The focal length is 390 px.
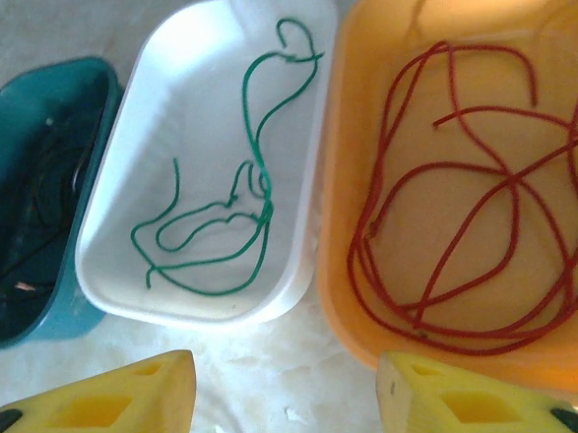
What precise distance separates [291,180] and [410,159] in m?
0.09

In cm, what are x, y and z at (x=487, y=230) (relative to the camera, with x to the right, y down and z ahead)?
(12.0, 0.9, 23.3)

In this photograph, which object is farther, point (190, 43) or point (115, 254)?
point (190, 43)

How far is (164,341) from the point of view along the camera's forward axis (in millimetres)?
286

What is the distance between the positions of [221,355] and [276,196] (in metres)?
0.12

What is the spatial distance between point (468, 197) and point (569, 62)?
10.9 centimetres

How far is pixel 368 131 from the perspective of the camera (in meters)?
0.28

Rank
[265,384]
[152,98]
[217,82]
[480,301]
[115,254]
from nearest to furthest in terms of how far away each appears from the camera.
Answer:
[480,301], [265,384], [115,254], [152,98], [217,82]

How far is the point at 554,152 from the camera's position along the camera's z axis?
23.1 cm

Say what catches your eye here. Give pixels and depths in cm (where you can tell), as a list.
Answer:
- green cable (251,131)
- white tray (195,308): 28.7 cm
- orange tray (338,308): 19.1 cm
- teal tray (87,318): 28.2 cm

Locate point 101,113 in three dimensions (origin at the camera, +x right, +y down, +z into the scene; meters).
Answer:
(-0.186, -0.102, 0.382)

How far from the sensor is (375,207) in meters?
0.26

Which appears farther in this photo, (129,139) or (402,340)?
(129,139)

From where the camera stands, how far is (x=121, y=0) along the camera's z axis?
463 mm

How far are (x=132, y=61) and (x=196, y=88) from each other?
118mm

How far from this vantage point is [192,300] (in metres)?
0.29

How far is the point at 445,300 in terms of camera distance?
0.23 metres

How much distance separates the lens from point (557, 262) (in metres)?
0.21
